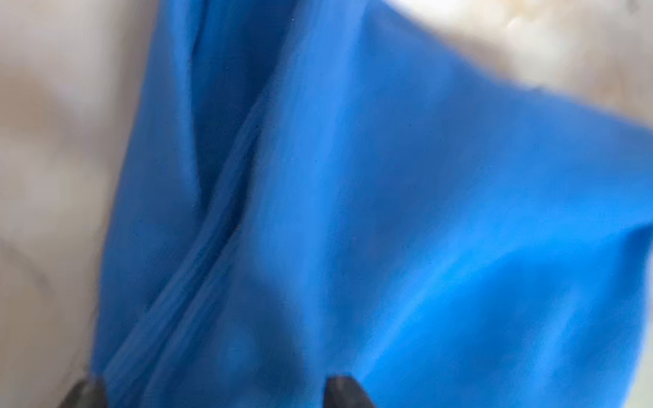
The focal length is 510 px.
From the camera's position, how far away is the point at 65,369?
4.42 inches

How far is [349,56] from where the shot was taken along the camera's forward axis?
143 mm

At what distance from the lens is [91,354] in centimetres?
11.5

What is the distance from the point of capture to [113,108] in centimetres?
11.8

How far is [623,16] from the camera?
34.8cm

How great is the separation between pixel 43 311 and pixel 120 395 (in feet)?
0.079

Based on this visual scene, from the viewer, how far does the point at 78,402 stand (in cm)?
8.3

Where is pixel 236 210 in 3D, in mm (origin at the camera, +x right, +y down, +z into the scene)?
(-23, 1, 127)

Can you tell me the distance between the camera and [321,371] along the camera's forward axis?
129mm

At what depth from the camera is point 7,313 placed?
0.103 metres

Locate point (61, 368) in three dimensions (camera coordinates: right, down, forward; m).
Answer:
(-0.060, 0.035, 0.112)

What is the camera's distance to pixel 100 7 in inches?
4.55

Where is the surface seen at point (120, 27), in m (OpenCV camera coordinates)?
(-0.052, -0.042, 0.119)
